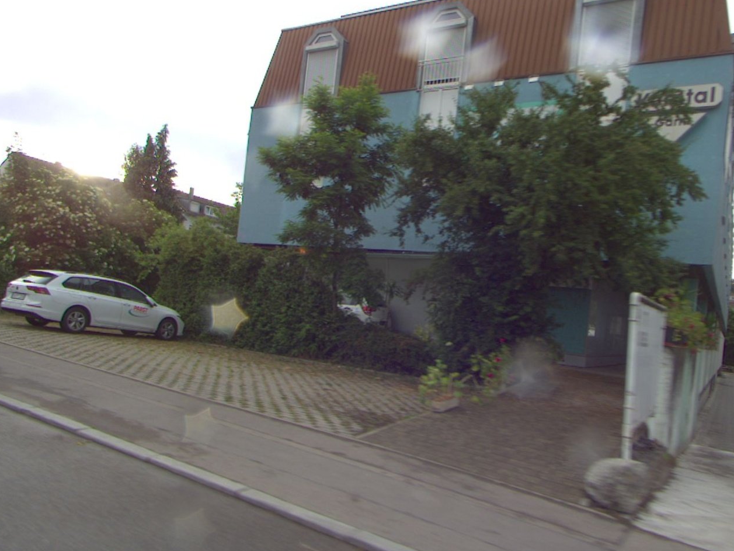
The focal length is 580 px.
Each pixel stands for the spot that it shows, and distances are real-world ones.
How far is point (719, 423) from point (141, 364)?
19.4 m

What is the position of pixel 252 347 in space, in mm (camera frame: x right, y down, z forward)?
(-3256, 2000, 16581)

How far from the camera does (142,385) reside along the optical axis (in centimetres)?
817

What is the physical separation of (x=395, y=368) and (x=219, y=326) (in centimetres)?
613

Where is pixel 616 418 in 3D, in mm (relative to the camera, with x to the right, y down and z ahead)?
(3647, 1998, 8113)

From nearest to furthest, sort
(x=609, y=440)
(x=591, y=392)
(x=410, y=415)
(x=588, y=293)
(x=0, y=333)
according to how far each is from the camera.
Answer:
(x=609, y=440) < (x=410, y=415) < (x=591, y=392) < (x=0, y=333) < (x=588, y=293)

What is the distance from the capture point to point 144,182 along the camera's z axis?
4288 centimetres

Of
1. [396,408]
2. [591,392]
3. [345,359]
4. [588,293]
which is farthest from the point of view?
[588,293]

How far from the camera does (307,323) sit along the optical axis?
50.4ft

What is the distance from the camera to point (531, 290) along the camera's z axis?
1191 centimetres

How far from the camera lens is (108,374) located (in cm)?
868

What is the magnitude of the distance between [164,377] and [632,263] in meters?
7.67

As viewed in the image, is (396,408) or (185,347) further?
(185,347)

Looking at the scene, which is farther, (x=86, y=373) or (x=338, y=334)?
(x=338, y=334)

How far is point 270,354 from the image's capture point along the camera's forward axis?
1576cm

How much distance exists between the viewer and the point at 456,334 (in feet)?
42.8

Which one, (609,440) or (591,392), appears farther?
(591,392)

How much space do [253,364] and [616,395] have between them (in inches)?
290

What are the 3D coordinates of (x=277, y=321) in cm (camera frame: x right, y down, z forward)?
(-241, 123, 1586)

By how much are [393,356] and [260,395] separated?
584 cm

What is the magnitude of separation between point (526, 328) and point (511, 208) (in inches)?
130

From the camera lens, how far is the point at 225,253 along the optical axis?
17.2 meters

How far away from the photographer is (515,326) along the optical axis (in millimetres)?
12103
